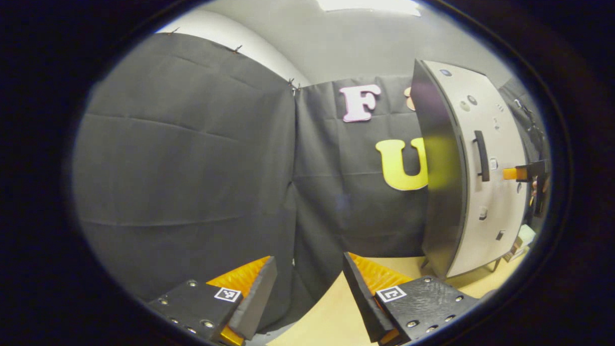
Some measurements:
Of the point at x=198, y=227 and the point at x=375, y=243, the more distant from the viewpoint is the point at x=375, y=243.
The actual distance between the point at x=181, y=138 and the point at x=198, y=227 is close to 38.2 centimetres.
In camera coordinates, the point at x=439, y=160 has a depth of 42.2 centimetres.
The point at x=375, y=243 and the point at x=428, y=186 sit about 48.6 centimetres from each other.
